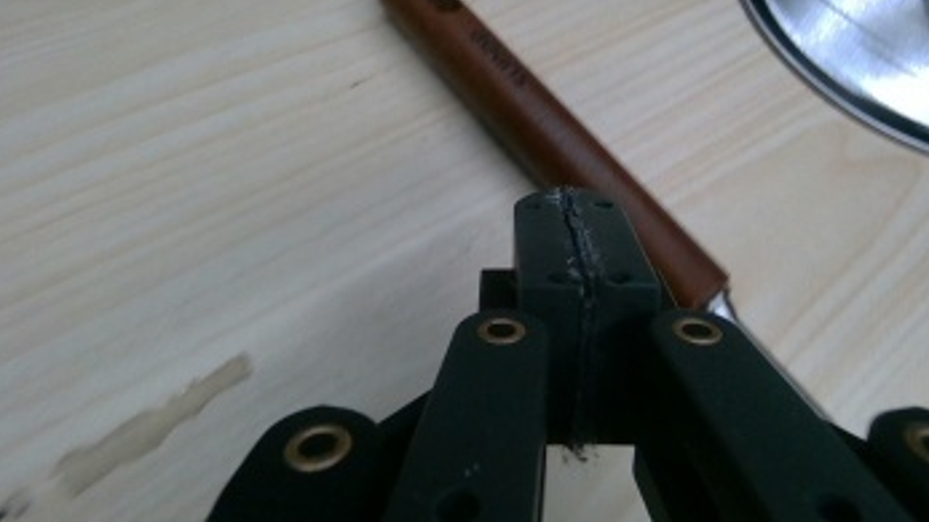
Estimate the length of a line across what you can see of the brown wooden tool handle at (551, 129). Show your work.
Actual span ≈ 1.8 cm
Endpoints: (520, 160), (570, 112)
Apparent span = sqrt((570 - 520)^2 + (160 - 112)^2) = 69 px
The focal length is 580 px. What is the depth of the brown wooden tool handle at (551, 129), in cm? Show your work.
Distance = focal length * actual span / apparent span = 580 * 1.8 / 69 = 15.1 cm
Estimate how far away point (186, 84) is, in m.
0.16
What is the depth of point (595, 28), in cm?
18.5
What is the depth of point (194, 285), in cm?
13.4
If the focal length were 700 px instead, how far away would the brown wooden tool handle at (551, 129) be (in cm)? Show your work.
Distance = focal length * actual span / apparent span = 700 * 1.8 / 69 = 18.3 cm
